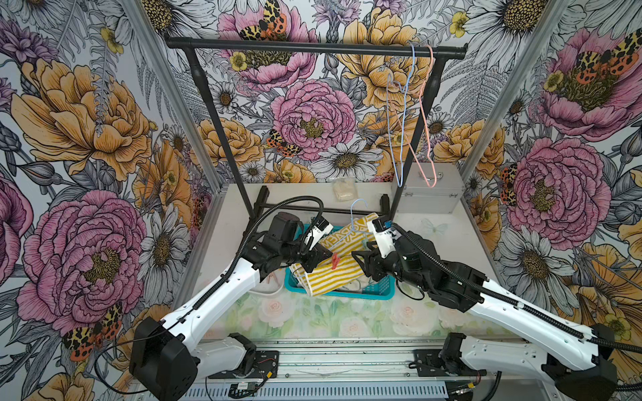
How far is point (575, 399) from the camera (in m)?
0.45
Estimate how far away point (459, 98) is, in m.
0.95
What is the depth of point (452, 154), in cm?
115.1
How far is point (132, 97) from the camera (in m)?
0.74
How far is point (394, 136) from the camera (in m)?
1.07
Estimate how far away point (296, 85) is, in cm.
91.1
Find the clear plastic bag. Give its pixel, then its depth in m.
(345, 188), 1.196 m
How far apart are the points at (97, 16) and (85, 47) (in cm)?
9.8
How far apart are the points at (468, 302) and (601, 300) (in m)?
0.46
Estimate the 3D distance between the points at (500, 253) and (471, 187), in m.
0.34
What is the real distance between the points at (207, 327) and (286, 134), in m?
0.80
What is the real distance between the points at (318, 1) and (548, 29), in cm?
68.8
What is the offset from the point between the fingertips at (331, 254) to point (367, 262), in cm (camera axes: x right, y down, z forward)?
8.4, -1.1, -16.5
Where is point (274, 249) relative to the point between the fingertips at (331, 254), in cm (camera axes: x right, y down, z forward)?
-13.5, -4.0, -15.8
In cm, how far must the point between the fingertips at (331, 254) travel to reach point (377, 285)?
25.9
